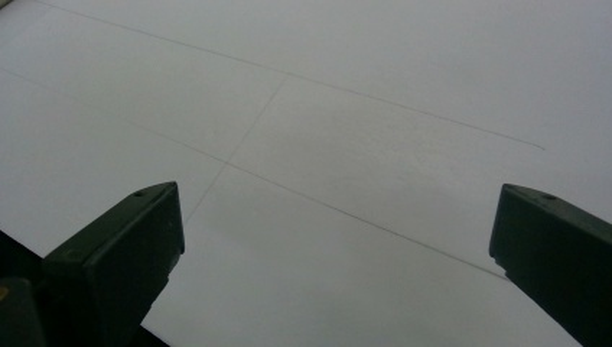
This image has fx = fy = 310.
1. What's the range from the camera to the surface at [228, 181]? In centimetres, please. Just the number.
21.2
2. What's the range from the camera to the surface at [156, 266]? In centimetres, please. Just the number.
7.7
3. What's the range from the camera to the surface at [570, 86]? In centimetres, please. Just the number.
22.1
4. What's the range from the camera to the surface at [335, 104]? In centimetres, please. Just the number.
23.5
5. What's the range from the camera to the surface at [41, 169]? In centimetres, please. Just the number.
23.4
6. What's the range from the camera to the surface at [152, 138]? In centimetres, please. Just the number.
23.8
